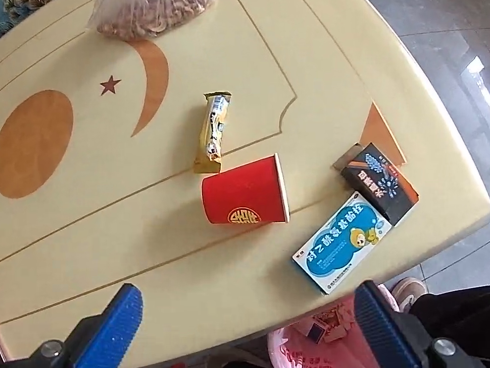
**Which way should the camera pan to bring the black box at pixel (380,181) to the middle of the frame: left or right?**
Right.

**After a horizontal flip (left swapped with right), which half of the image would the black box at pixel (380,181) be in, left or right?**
Left.

